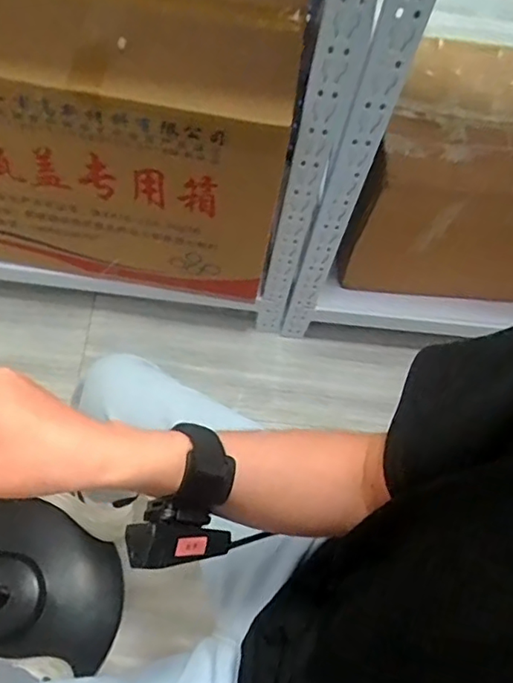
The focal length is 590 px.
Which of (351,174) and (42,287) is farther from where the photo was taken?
(42,287)

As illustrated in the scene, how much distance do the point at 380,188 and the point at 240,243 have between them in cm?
26.5

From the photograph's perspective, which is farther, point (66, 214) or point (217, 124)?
point (66, 214)

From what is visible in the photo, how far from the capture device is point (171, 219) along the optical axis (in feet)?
3.505

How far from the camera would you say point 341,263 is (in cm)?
112.7

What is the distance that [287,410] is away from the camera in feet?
4.093

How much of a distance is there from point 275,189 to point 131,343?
0.521 m

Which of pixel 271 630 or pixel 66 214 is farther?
pixel 66 214

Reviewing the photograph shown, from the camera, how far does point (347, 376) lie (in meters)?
1.289

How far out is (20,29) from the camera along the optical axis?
113.7cm

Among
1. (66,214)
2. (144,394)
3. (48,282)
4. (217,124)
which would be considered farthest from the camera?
(48,282)

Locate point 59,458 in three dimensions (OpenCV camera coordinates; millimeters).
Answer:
(-113, 67, 332)

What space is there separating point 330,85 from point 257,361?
24.95 inches

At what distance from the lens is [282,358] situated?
1.313 meters

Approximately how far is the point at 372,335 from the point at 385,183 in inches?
17.48

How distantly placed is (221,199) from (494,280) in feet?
1.768

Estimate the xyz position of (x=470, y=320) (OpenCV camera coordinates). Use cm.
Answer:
(42.6, -3.9, 121.1)

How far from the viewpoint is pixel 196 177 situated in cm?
97.4

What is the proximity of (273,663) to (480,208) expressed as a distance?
28.98 inches

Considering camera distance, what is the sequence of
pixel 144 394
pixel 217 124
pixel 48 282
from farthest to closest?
pixel 48 282 → pixel 217 124 → pixel 144 394

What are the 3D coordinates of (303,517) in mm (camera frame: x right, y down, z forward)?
(34, 126, 416)

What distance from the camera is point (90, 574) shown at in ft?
3.547

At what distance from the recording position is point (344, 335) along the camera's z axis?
1.327 m
